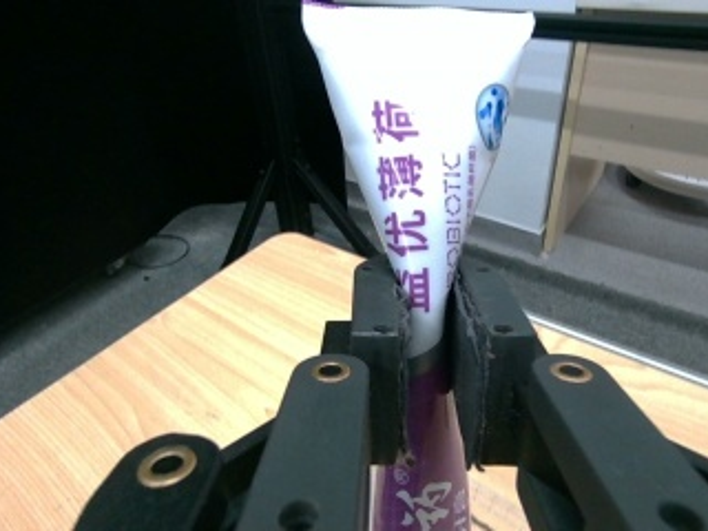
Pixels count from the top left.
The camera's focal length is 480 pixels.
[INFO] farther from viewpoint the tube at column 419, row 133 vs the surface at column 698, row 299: surface at column 698, row 299
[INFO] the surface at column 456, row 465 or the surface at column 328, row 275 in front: surface at column 456, row 465
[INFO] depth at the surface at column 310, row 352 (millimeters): 386
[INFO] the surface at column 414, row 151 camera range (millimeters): 82
